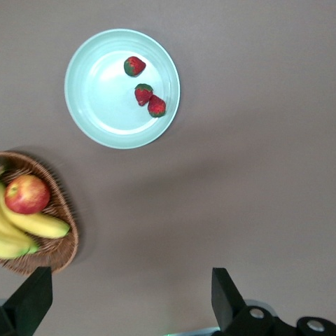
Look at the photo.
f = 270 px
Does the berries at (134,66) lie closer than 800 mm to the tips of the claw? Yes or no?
Yes
